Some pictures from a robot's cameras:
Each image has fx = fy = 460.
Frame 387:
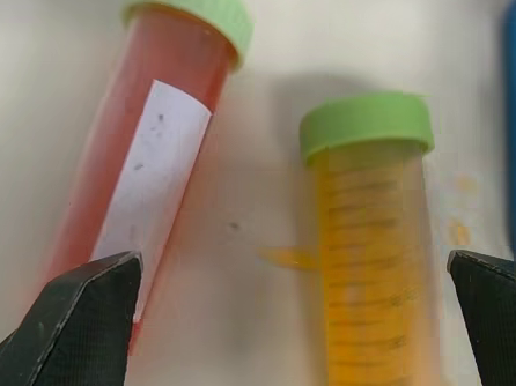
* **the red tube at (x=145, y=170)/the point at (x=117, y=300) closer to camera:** point at (x=117, y=300)
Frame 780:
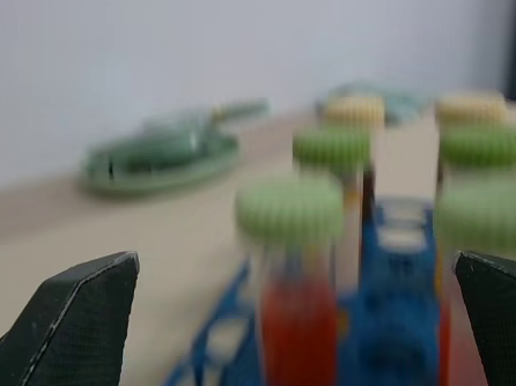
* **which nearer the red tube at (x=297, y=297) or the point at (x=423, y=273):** red tube at (x=297, y=297)
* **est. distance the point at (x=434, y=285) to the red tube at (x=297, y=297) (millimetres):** 103
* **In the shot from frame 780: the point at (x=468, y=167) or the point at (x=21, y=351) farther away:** point at (x=468, y=167)
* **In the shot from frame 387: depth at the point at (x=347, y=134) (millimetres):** 121
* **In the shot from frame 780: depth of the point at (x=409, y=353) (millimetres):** 172
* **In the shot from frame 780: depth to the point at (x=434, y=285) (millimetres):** 214
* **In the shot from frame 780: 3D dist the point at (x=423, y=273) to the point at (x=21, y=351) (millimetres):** 199
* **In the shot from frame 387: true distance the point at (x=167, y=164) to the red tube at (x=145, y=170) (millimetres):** 6
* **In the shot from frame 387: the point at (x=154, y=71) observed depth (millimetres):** 115
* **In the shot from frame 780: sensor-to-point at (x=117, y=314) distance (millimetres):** 86
